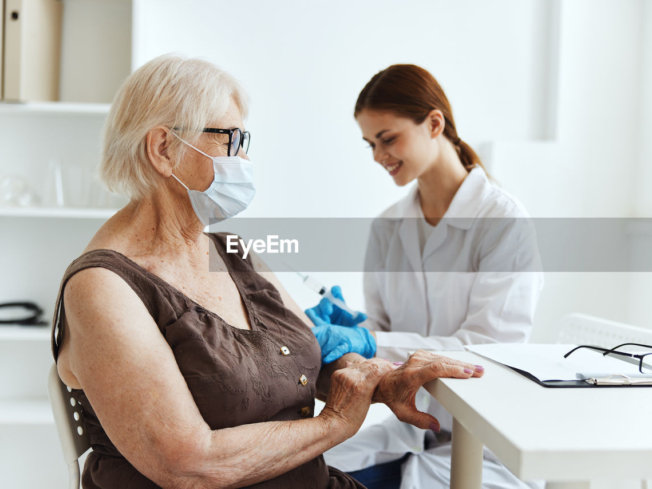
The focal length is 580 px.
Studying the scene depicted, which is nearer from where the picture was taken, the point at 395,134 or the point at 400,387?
the point at 400,387

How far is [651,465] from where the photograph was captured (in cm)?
62

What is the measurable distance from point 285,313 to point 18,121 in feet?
5.26

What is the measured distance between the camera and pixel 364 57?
91.6 inches

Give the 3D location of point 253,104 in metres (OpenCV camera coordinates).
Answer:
(-0.29, -0.56, 2.30)

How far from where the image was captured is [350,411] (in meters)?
1.03

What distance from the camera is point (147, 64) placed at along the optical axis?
106 centimetres

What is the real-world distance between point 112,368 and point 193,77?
54 cm

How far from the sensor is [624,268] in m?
2.39

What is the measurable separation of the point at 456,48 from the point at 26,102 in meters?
1.64

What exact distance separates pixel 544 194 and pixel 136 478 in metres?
1.95

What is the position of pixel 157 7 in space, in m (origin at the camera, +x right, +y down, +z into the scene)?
(-0.66, -0.93, 2.25)

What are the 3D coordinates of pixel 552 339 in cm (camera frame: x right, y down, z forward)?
(95, 40, 243)

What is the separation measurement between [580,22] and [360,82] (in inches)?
36.0

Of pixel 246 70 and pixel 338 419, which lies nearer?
pixel 338 419

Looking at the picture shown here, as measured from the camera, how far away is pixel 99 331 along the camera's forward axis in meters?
0.82

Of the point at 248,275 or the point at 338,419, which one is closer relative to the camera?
the point at 338,419

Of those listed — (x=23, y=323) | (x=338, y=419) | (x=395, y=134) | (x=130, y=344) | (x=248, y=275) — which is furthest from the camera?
(x=23, y=323)

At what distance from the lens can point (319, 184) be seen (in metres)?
2.34

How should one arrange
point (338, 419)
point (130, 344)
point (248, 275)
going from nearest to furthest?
point (130, 344), point (338, 419), point (248, 275)

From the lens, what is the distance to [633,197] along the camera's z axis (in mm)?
2395

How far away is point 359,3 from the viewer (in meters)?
2.31

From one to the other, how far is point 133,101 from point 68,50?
142 centimetres
